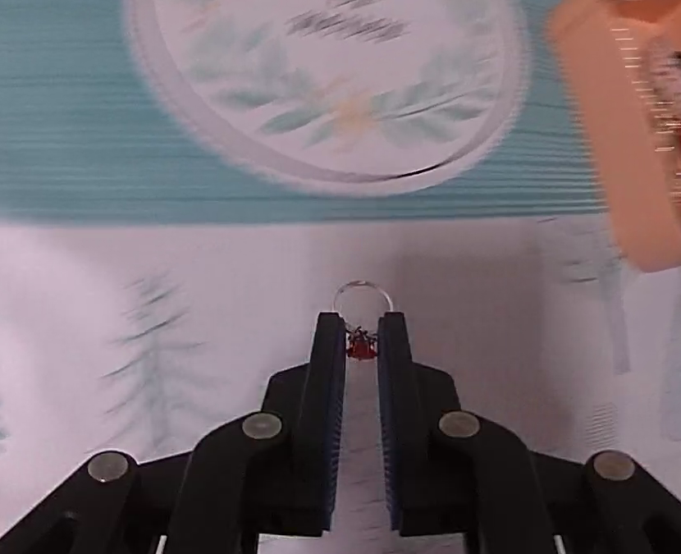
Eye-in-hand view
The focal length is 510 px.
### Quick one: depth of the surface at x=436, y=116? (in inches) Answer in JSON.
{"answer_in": 8.6}

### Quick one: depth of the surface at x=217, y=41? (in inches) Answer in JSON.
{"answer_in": 7.6}

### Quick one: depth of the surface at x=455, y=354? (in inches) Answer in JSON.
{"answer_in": 8.0}

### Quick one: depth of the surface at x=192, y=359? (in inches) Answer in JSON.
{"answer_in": 6.9}

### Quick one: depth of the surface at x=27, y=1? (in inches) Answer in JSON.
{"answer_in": 6.7}

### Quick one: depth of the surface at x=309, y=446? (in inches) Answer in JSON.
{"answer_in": 3.3}

